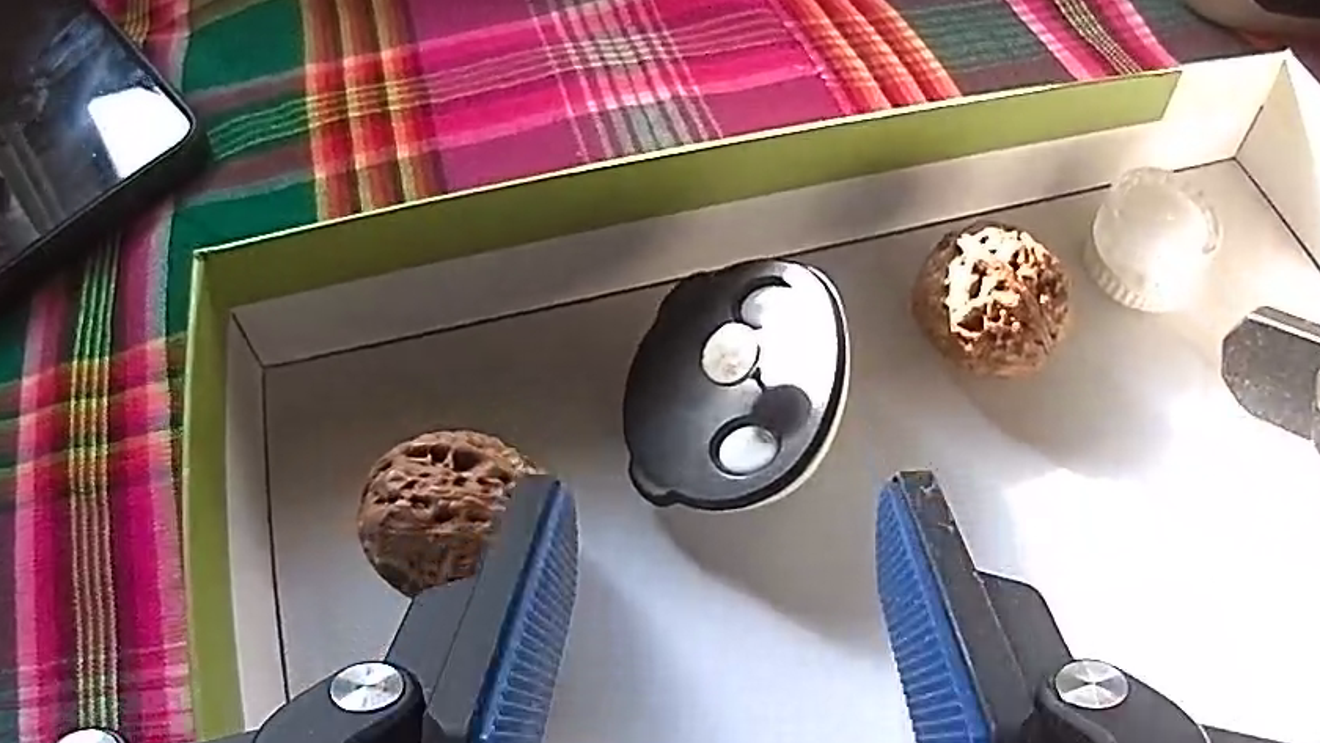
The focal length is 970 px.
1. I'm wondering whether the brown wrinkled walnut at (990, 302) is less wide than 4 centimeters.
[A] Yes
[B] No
A
